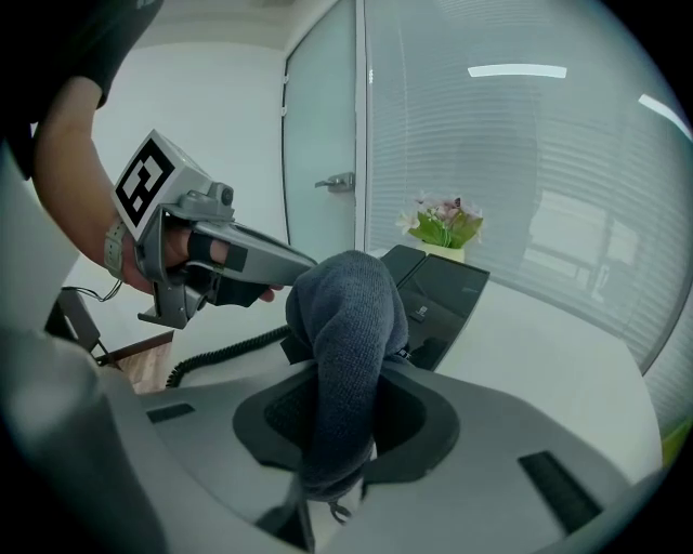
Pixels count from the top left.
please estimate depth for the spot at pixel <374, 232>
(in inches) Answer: 25.8 in
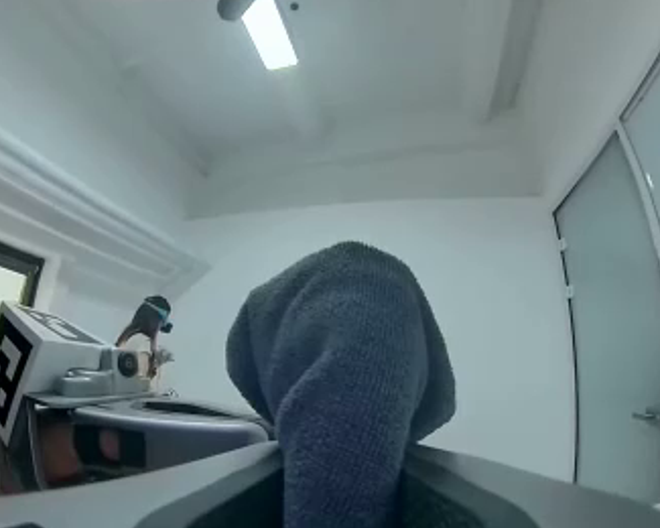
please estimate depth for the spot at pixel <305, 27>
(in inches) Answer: 75.9 in
